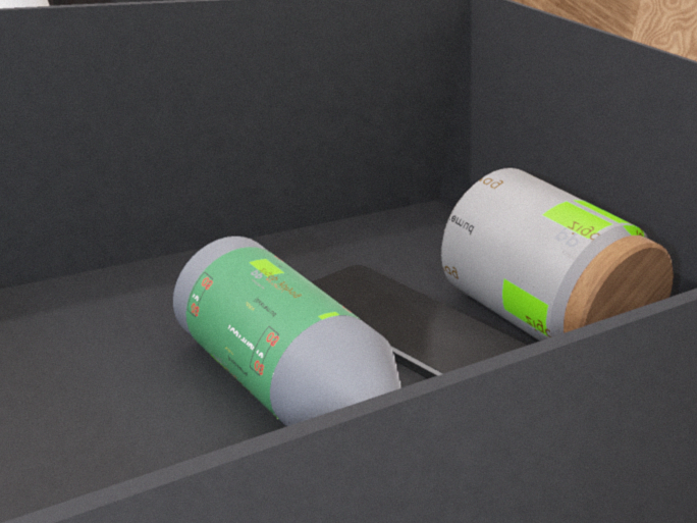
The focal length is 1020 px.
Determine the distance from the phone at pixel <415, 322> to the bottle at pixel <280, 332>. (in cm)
14.1 cm

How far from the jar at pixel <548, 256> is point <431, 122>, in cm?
23.1 cm

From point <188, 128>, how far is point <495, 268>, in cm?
21.4 cm

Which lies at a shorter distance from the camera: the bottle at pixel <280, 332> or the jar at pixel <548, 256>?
the bottle

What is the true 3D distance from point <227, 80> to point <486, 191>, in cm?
17.9 cm

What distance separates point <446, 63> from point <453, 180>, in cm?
9.3 cm

